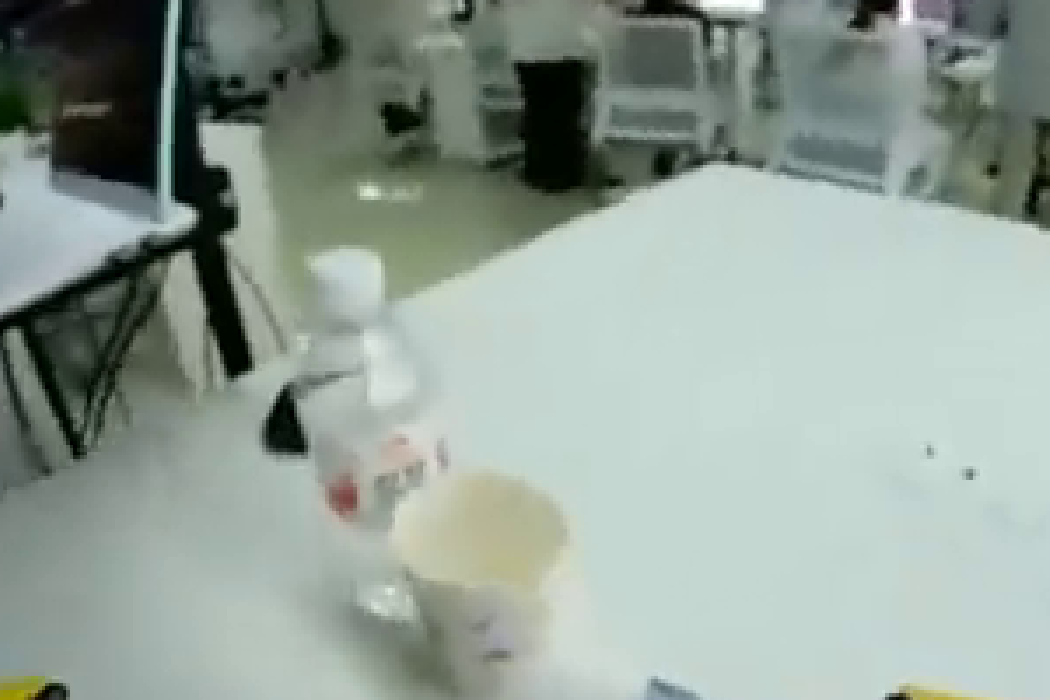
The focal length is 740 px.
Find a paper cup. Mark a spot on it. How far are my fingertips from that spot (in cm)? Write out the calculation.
Where the fingertips would meet: pixel (523, 646), depth ≈ 12.8 cm
Paper cup: pixel (481, 540), depth ≈ 29.0 cm
Ahead = object depth - fingertip depth = 29.0 - 12.8 = 16.2 cm
Right of the fingertips ≈ -0.4 cm
Down from the fingertips ≈ 2.3 cm
Straight-line distance = √(ahead² + right² + down²) = √(16.2² + (-0.4)² + 2.3²) = 16.4 cm
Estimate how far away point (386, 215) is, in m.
3.50
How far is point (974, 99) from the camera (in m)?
2.31
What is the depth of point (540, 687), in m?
0.30
